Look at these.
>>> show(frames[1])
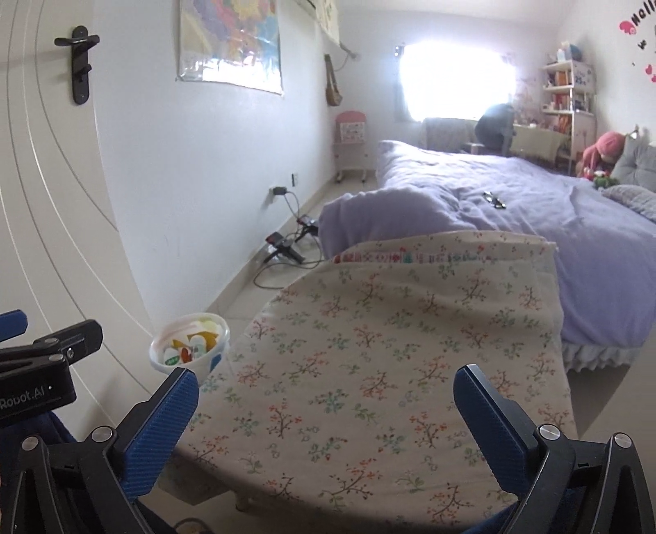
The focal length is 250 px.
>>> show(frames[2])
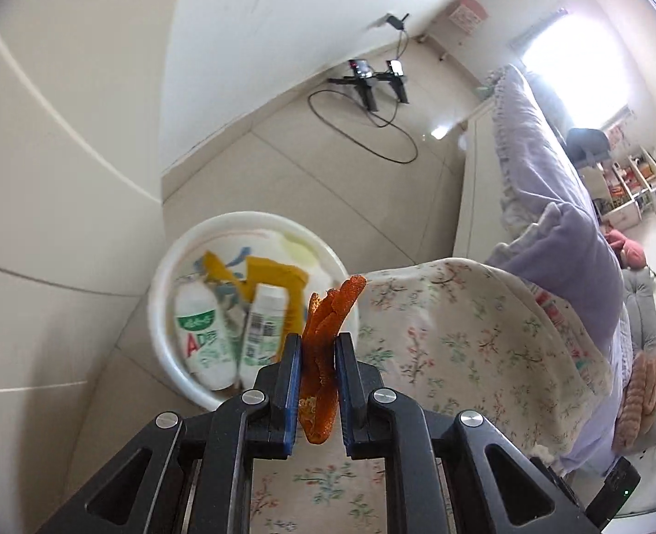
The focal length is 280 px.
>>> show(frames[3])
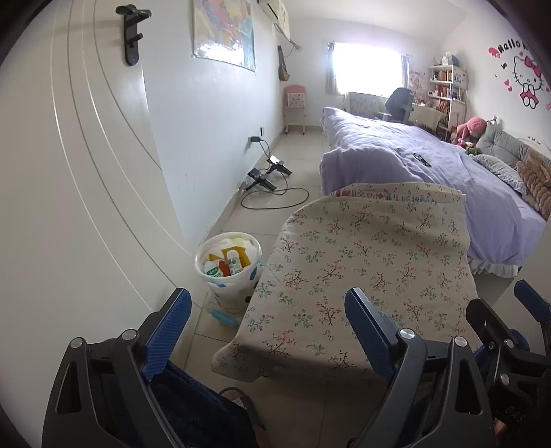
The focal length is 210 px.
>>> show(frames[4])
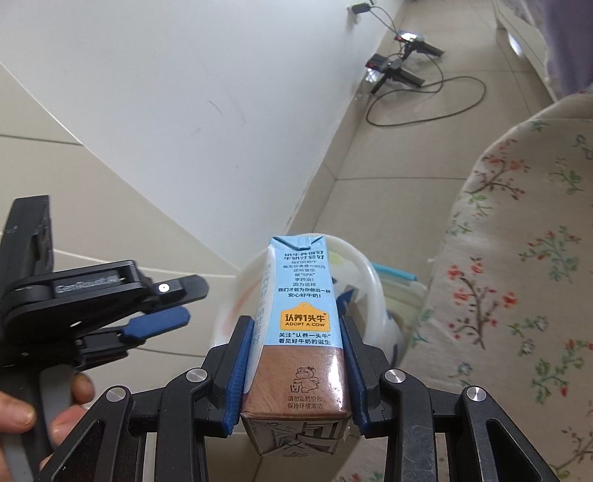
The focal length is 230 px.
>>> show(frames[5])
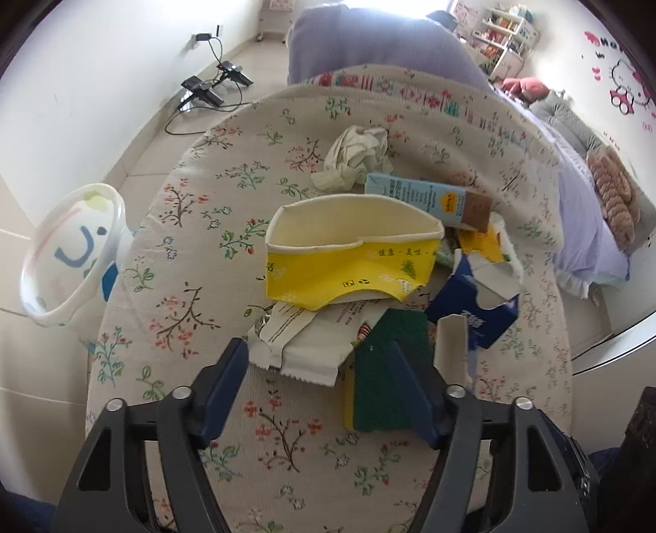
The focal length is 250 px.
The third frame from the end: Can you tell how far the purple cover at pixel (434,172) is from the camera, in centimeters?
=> 59.1 centimetres.
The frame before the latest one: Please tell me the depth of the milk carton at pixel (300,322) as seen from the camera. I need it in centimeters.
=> 9.6 centimetres.
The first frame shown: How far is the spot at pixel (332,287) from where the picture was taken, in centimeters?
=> 60.6 centimetres.
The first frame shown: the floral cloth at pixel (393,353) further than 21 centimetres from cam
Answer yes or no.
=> Yes.
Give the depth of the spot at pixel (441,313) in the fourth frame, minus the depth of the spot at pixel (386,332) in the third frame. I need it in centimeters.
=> 6.2 centimetres.
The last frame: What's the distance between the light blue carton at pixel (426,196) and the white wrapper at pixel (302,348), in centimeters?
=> 16.2 centimetres.
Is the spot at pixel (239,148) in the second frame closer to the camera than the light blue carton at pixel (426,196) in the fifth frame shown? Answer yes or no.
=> No.
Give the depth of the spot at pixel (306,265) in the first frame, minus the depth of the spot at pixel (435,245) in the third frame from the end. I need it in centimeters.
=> 104.7 centimetres.
